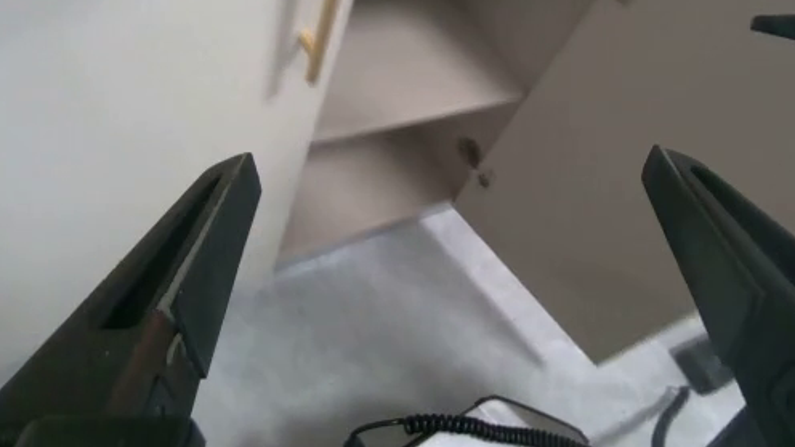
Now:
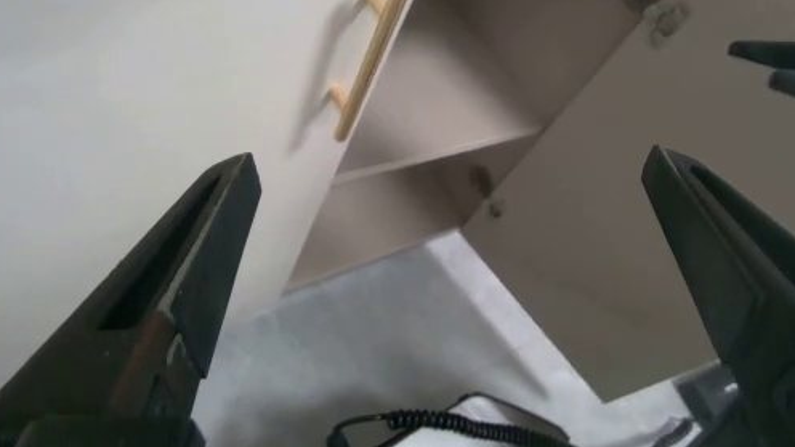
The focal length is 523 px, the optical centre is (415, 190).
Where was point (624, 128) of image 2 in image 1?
[600, 88]
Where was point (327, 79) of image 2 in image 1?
[295, 24]
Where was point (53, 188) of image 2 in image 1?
[44, 121]
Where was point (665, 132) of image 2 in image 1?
[638, 88]
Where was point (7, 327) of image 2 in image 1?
[11, 271]
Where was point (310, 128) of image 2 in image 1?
[284, 76]
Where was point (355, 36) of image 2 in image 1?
out of view
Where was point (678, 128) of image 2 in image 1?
[650, 83]
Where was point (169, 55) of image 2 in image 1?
out of view
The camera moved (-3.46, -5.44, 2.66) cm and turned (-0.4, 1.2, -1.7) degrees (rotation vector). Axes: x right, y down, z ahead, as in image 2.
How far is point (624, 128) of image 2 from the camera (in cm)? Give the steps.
In image 1: (600, 88)
Lens distortion: small
With the camera's turn undone = (600, 88) rotated by (0.4, -1.2, 1.7) degrees = (591, 90)
Disparity in y = 90 - 128 = -38 px
Pixels from centre = 90 - 190 = -100 px
Depth = (focal length · move down - pixels from centre · move ahead) / disparity = (523 · (-5.44) - (-100) · 2.66) / (-38) = (-2845.12 - (-266)) / (-38) = -2579.12 / (-38) = 67.9 cm
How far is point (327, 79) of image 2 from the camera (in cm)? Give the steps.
In image 1: (295, 24)
Lens distortion: small
With the camera's turn undone = (295, 24) rotated by (0.4, -1.2, 1.7) degrees = (288, 15)
Disparity in y = 15 - 79 = -64 px
Pixels from centre = 15 - 190 = -175 px
Depth = (focal length · move down - pixels from centre · move ahead) / disparity = (523 · (-5.44) - (-175) · 2.66) / (-64) = (-2845.12 - (-465.5)) / (-64) = -2379.62 / (-64) = 37.2 cm
